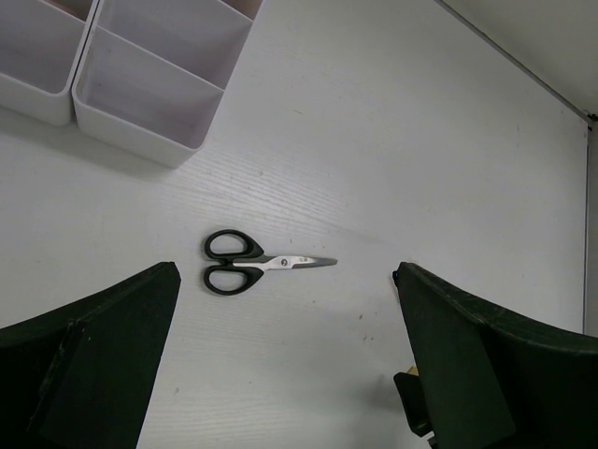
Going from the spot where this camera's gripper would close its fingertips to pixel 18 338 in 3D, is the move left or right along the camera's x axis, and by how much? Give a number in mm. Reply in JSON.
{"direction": "left", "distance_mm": 52}

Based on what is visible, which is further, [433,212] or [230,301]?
[433,212]

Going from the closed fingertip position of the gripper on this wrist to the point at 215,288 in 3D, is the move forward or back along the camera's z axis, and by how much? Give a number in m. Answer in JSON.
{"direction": "forward", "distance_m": 0.201}

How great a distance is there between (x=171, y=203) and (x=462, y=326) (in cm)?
30.3

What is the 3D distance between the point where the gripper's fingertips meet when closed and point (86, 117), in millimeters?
214

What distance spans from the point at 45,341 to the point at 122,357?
3.4 cm

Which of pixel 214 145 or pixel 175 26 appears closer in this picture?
pixel 175 26

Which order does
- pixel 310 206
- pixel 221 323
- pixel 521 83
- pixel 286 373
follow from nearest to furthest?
1. pixel 221 323
2. pixel 286 373
3. pixel 310 206
4. pixel 521 83

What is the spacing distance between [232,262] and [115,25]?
225 millimetres

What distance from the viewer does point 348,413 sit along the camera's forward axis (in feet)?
1.392

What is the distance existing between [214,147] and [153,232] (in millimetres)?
103

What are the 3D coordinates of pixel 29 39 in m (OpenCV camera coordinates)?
(-0.197, -0.137, 0.262)

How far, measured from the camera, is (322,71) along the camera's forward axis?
0.441m

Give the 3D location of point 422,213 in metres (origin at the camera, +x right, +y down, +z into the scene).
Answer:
(0.169, -0.022, 0.511)

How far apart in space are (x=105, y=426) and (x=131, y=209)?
259mm

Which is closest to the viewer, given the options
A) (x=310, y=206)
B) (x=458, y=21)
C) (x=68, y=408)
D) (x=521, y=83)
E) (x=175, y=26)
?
(x=68, y=408)

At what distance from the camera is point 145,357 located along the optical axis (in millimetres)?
119

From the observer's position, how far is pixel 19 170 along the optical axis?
11.20 inches

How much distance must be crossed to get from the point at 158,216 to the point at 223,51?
0.508ft

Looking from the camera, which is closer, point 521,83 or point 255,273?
point 255,273

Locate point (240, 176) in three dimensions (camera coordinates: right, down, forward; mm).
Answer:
(-63, -55, 378)

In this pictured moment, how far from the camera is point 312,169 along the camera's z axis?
0.423 meters

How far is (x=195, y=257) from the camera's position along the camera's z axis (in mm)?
349

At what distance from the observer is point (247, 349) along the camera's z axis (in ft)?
1.207

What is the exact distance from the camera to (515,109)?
652 millimetres

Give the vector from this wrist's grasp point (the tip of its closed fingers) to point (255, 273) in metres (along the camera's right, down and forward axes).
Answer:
(-0.041, 0.028, 0.223)

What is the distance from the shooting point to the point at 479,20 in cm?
61.5
